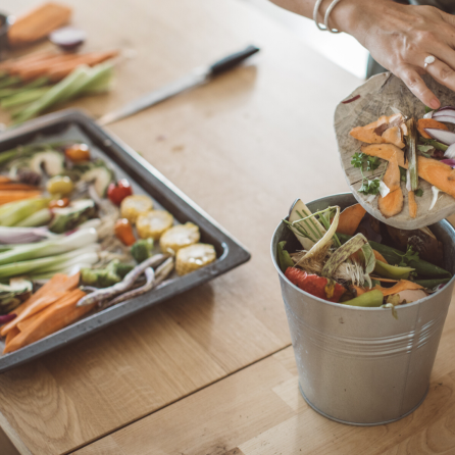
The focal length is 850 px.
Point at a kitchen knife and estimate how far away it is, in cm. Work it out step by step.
Pixel: (178, 86)
Edge pixels: (98, 122), (259, 49)
Size in the image = √((259 - 98)² + (122 - 49)²) = 177 px
True size ≈ 28.4 cm
Distance from the camera = focal length × true size / size in the image = 850 × 28.4 / 177 = 136.4 cm
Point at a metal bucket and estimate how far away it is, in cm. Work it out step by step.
Pixel: (365, 342)
Edge pixels: (351, 423), (353, 197)
Size in the image = √((353 - 351)² + (423 - 197)²) = 226 px
True size ≈ 20.8 cm
Distance from the camera = focal length × true size / size in the image = 850 × 20.8 / 226 = 78.2 cm
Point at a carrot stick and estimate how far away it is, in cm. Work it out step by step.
Pixel: (50, 320)
Edge pixels: (3, 351), (86, 294)
Size in the image = √((86 - 3)² + (351 - 294)²) = 101 px
True size ≈ 10.9 cm
Distance from the camera = focal length × true size / size in the image = 850 × 10.9 / 101 = 91.7 cm
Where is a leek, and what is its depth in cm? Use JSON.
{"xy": [39, 249], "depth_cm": 102.9}
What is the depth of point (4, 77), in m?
1.41
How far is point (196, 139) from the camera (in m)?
1.25
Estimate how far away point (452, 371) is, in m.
0.88
